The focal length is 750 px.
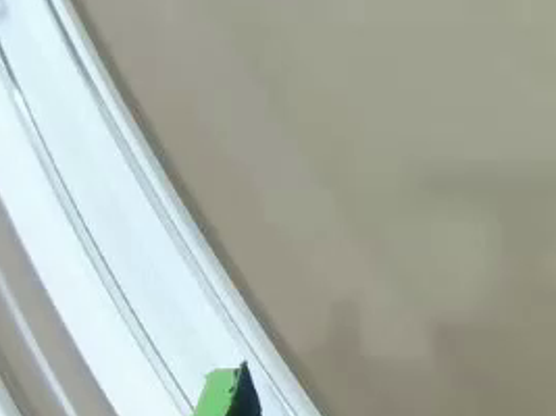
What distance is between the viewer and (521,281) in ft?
0.761

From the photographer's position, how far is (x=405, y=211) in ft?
0.807

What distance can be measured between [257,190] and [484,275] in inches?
3.30

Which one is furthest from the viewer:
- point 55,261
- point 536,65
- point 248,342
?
point 55,261

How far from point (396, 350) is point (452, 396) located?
2.4 cm

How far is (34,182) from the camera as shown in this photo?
0.293 meters

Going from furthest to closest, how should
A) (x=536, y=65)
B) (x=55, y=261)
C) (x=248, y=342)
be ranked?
1. (x=55, y=261)
2. (x=248, y=342)
3. (x=536, y=65)

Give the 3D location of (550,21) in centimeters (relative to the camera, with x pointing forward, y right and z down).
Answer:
(23.2, 8.9, -6.2)

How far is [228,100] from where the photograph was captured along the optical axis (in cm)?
27.0

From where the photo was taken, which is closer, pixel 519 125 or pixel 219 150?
pixel 519 125

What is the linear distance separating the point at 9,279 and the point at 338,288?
13.8 centimetres

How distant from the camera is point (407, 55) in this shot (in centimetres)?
24.9

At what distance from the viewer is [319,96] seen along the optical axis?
0.848 feet

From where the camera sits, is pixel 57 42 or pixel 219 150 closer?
pixel 219 150

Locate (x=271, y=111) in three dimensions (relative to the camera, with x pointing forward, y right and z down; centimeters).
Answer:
(26.4, -0.3, -3.4)

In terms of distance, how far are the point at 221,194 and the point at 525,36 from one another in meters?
0.119

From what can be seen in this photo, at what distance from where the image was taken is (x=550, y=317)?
0.228 metres

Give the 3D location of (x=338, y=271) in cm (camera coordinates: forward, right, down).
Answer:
(25.3, 2.0, 2.1)

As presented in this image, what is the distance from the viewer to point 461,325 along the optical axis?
0.781ft

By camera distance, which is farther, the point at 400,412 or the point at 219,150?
the point at 219,150

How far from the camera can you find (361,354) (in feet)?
0.816

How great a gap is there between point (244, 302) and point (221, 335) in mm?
14
